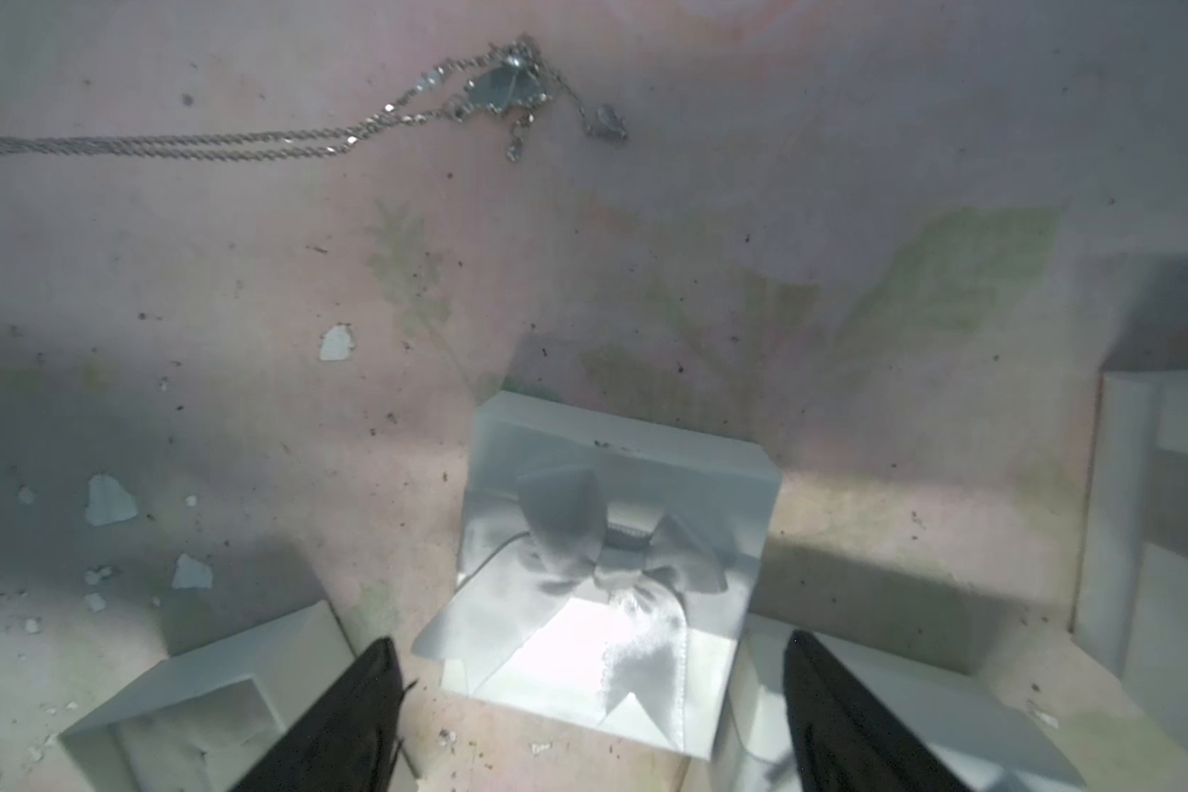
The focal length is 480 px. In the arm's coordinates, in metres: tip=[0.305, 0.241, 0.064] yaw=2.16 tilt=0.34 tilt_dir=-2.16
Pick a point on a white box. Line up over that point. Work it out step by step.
White box: pixel (197, 719)
Where the gripper would land: (596, 584)
Error right in the image ~ -0.120 m
Error up in the image ~ -0.051 m
Image right, in the arm's axes = (cos(yaw), sin(yaw)) = (cos(2.16), sin(2.16)) = (-0.556, 0.831)
Image up, in the arm's axes = (-sin(yaw), cos(yaw)) = (-0.831, -0.556)
Move = error right * image right + error up * image up = -0.120 * (-0.556, 0.831) + (-0.051) * (-0.831, -0.556) = (0.109, -0.071) m
Target = tip + move = (0.305, 0.241) + (0.109, -0.071) = (0.414, 0.170) m
Distance to move = sqrt(0.109**2 + (-0.071)**2) = 0.130 m
Already lined up (within 0.02 m)? 0.130 >= 0.02, so no
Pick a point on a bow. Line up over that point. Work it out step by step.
Bow: pixel (567, 550)
Where the gripper would land: (596, 584)
Error right in the image ~ -0.007 m
Error up in the image ~ 0.009 m
Image right, in the arm's axes = (cos(yaw), sin(yaw)) = (cos(2.16), sin(2.16)) = (-0.556, 0.831)
Image up, in the arm's axes = (-sin(yaw), cos(yaw)) = (-0.831, -0.556)
Move = error right * image right + error up * image up = -0.007 * (-0.556, 0.831) + 0.009 * (-0.831, -0.556) = (-0.004, -0.011) m
Target = tip + move = (0.305, 0.241) + (-0.004, -0.011) = (0.301, 0.230) m
Distance to move = sqrt((-0.004)**2 + (-0.011)**2) = 0.012 m
Already lined up (within 0.02 m)? 0.012 < 0.02, so yes
